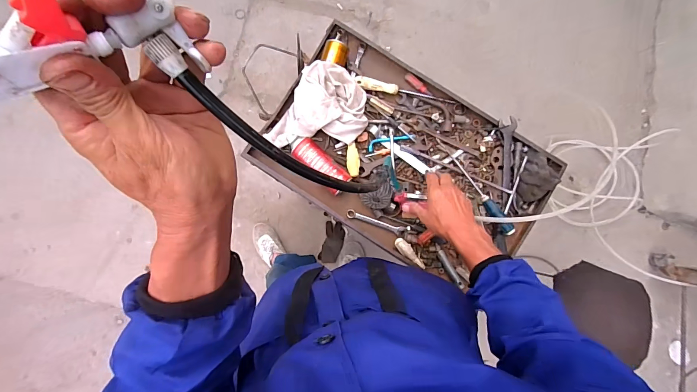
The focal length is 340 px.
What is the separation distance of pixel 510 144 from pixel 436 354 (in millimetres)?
592

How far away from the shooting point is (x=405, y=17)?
1.456 metres

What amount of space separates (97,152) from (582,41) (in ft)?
6.004

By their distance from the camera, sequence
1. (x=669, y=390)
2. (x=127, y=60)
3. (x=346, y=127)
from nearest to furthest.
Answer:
(x=127, y=60), (x=346, y=127), (x=669, y=390)

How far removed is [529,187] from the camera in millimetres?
752

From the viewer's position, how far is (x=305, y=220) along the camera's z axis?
142.6 centimetres

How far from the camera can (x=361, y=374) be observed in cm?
28.8

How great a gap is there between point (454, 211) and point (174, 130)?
46.9 centimetres

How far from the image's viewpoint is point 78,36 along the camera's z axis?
0.532 feet

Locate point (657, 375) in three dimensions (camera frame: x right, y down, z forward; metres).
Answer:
(1.229, 0.716, 1.337)

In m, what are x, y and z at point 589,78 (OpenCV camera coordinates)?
(1.046, -0.508, 1.458)

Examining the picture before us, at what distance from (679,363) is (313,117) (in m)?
1.665

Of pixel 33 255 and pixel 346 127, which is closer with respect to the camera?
pixel 346 127

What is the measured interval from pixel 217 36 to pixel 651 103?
5.972ft

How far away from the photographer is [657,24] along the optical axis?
54.87 inches

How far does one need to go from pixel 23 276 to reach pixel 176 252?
5.458ft

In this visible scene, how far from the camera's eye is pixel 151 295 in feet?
0.872

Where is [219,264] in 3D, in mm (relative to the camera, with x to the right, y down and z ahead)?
(-107, 57, 277)

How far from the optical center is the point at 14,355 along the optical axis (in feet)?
4.334

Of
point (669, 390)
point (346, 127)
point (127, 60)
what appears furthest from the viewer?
point (669, 390)

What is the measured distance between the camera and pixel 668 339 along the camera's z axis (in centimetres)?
132.4

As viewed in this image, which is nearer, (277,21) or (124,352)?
(124,352)

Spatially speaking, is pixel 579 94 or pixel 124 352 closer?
pixel 124 352
